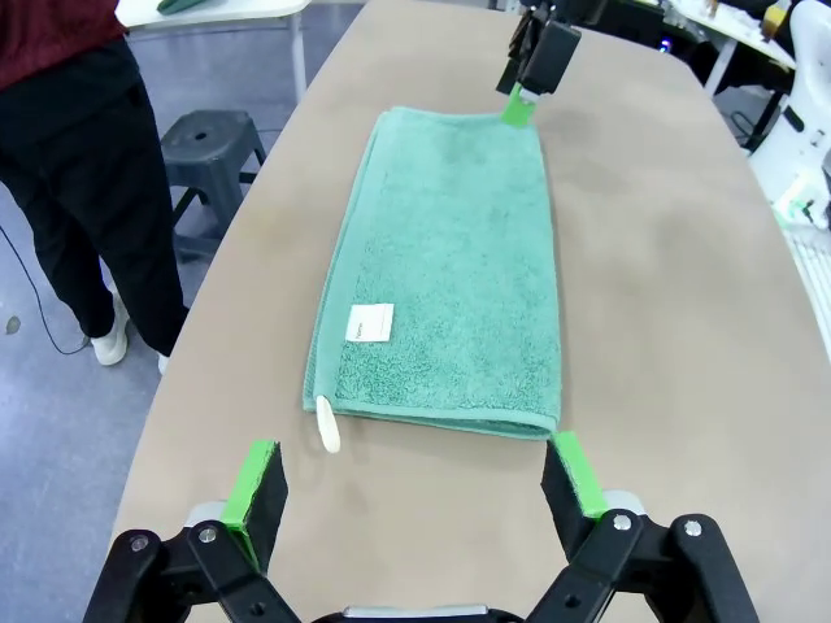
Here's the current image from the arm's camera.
Q1. In Hebrew reading order, which of the grey stool at x=209, y=136 or the white label at x=370, y=323 would be read first?
A1. The white label.

Q2. If the gripper ignored the item closer to the image's top edge, which of the grey stool at x=209, y=136 or the white label at x=370, y=323 would it pick?
A2. The white label.

Q3. After mirroring the image left-to-right, would the white label at x=370, y=323 sit to the left or right of the grey stool at x=209, y=136?
A3. Left.

